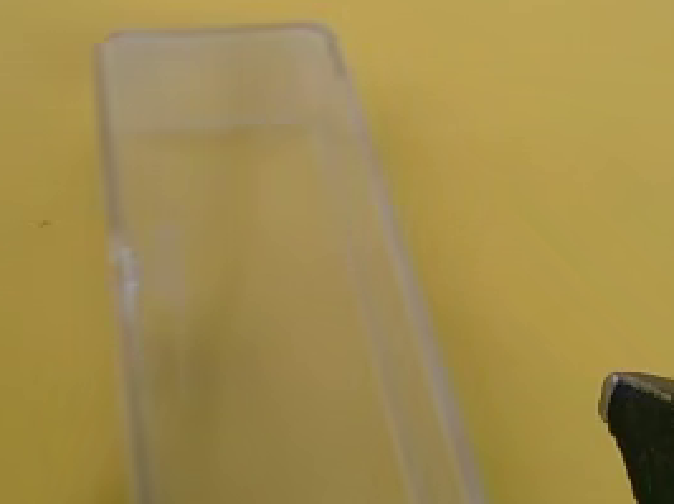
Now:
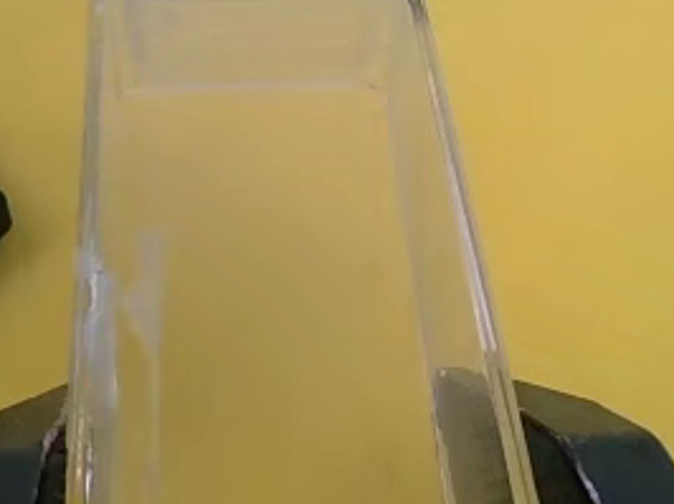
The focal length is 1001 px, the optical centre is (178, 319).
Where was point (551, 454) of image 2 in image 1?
on the gripper
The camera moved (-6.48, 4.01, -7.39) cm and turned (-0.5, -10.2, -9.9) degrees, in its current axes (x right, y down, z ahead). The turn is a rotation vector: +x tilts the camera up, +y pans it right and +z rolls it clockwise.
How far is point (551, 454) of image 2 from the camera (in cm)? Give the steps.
Match in image 1: it moves with the camera, so can't triangulate
Estimated depth ≈ 7.8 cm
